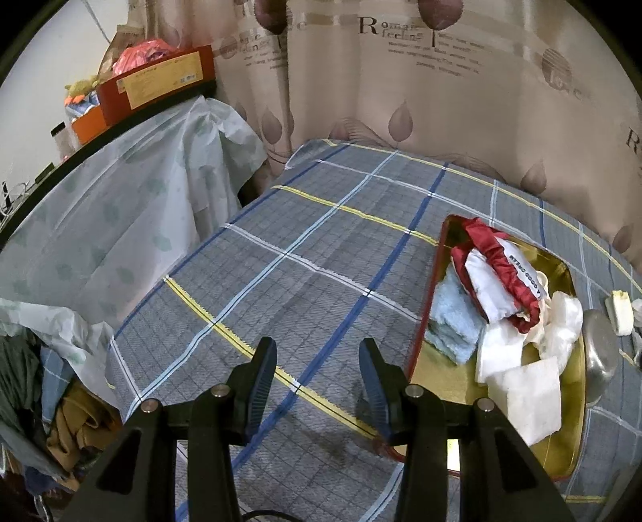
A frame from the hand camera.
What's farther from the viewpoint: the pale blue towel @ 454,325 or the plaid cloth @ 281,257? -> The plaid cloth
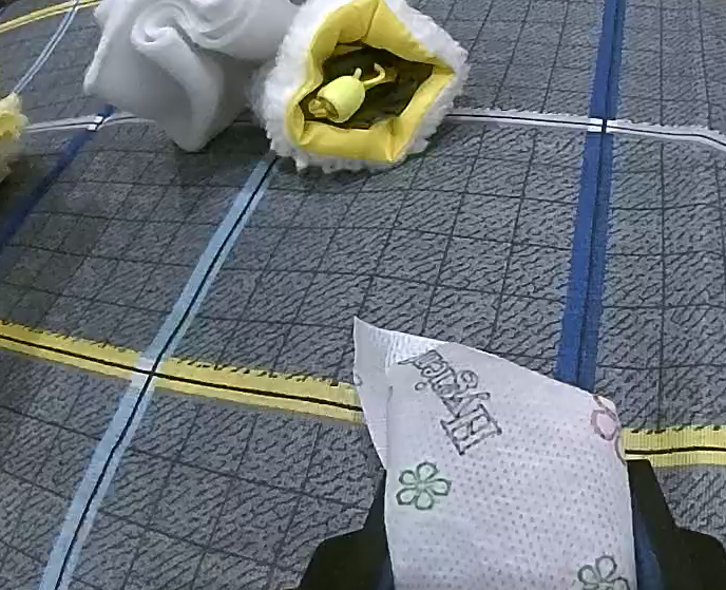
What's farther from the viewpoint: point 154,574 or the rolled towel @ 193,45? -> The rolled towel @ 193,45
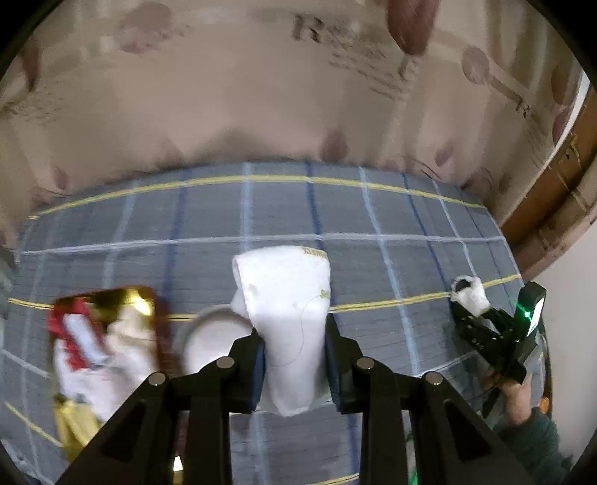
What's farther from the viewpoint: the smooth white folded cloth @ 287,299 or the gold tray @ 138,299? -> The gold tray
